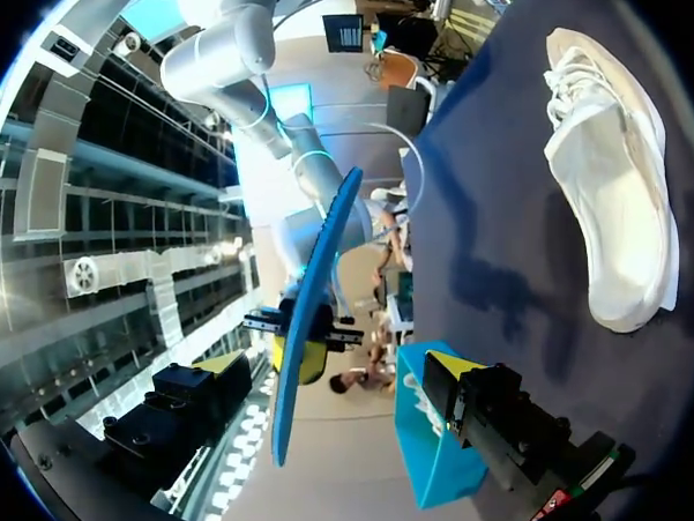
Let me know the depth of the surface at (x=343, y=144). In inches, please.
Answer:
Depth: 77.9 inches.
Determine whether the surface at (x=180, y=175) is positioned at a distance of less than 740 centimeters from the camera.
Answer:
yes
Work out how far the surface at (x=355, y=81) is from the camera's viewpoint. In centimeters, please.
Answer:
The camera is 183.7 centimeters from the surface at (x=355, y=81).
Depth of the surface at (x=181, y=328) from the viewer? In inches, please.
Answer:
Roughly 171.6 inches.
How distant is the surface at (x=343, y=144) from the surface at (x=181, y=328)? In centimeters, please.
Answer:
The distance is about 500.8 centimeters.
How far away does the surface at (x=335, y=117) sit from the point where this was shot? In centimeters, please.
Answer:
Maybe 183.5 centimeters.
